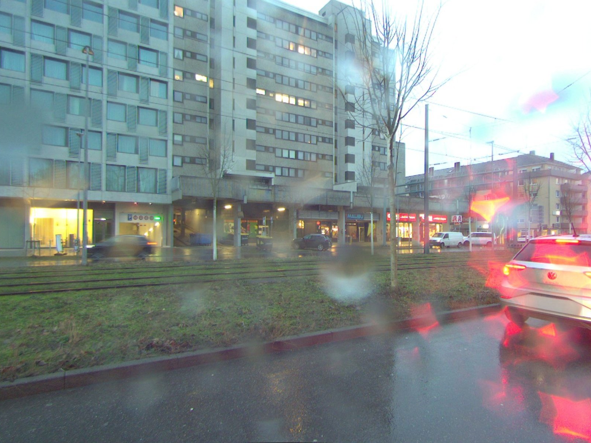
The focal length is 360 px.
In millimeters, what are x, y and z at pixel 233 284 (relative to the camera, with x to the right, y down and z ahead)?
(-1405, 1369, 8215)

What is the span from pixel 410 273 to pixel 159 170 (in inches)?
1203

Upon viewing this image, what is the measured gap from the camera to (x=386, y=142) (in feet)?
24.8

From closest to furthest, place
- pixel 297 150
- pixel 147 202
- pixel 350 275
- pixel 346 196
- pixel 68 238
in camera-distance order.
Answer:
pixel 350 275
pixel 68 238
pixel 147 202
pixel 346 196
pixel 297 150

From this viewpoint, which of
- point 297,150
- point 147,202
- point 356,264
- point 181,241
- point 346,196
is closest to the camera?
point 356,264

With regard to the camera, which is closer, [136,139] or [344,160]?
[136,139]

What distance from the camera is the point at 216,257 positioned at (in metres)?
17.0

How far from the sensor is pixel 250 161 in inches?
2002

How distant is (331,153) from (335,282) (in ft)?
178

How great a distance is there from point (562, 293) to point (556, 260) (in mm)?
438

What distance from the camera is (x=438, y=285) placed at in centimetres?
840

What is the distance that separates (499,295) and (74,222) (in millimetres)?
36683

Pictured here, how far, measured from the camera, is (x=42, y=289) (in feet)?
24.4

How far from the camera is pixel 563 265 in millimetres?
5047

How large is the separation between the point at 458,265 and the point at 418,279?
15.4 feet

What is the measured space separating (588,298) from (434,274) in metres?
6.23

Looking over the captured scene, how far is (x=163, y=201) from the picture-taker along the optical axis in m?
37.5

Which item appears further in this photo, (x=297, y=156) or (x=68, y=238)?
(x=297, y=156)

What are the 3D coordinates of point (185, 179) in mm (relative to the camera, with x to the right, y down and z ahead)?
(-10274, -3770, 33869)

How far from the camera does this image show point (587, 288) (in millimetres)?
4767

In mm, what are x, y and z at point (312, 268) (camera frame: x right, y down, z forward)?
(537, 1484, 11851)

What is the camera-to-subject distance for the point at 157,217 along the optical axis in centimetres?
3762
